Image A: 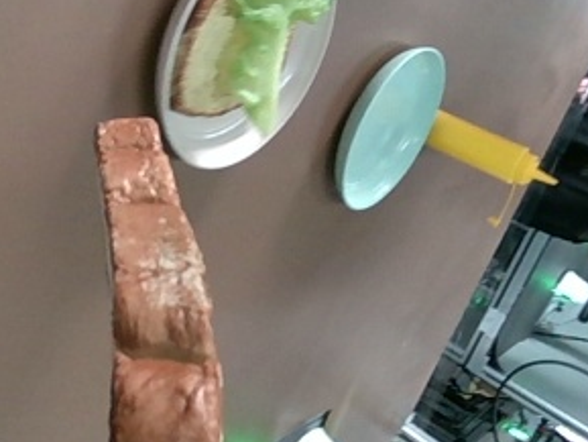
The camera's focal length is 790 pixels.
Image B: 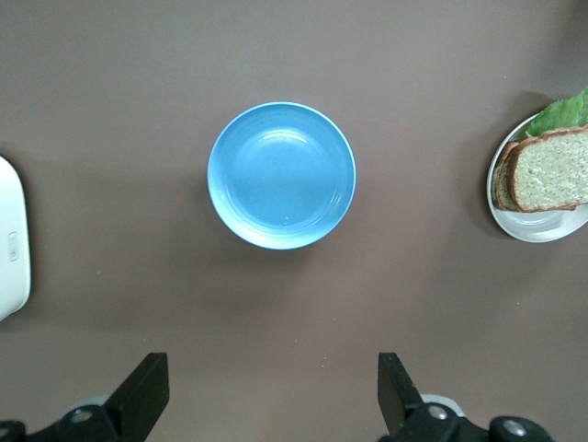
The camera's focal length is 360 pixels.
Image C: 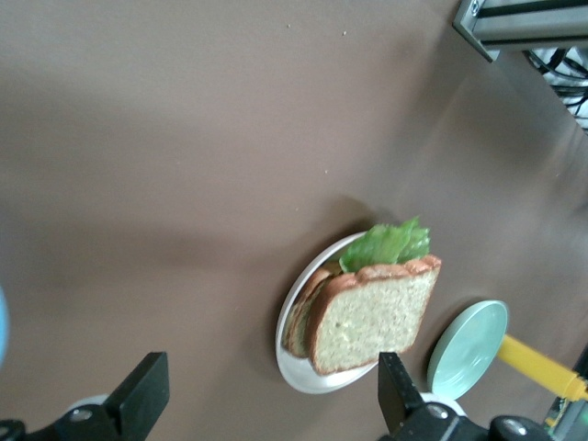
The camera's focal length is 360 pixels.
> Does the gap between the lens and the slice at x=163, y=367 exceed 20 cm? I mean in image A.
no
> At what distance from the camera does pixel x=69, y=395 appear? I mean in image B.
The estimated depth of pixel x=69, y=395 from the camera is 57.0 cm.
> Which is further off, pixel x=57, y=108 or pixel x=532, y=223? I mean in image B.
Of pixel x=57, y=108 and pixel x=532, y=223, the one farther from the camera is pixel x=532, y=223.
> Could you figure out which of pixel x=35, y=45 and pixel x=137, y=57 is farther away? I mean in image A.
Looking at pixel x=35, y=45 and pixel x=137, y=57, the one further back is pixel x=137, y=57.
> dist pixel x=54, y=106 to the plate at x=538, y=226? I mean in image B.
Measured point to point, pixel x=54, y=106 and the plate at x=538, y=226 are 71.1 cm apart.
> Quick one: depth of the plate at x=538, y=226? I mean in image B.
Along the camera's viewing axis, the plate at x=538, y=226 is 55.2 cm out.
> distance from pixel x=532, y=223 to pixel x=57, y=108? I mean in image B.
Measured in 3D, the distance from pixel x=532, y=223 to pixel x=57, y=108 is 69.7 cm.
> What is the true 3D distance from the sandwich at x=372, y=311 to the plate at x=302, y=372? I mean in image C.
The actual distance between the sandwich at x=372, y=311 and the plate at x=302, y=372 is close to 11.2 cm.
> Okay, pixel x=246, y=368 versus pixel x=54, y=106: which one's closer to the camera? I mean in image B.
Between pixel x=54, y=106 and pixel x=246, y=368, the nearer to the camera turns out to be pixel x=54, y=106.
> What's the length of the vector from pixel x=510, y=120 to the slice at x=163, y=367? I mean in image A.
A string stretched from pixel x=510, y=120 to the slice at x=163, y=367 would measure 131.8 cm.
